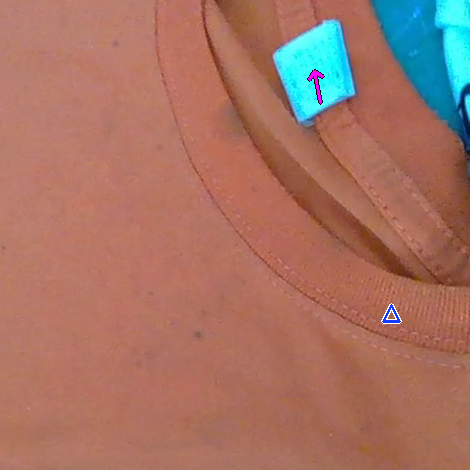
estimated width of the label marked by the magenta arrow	2.0 centimeters
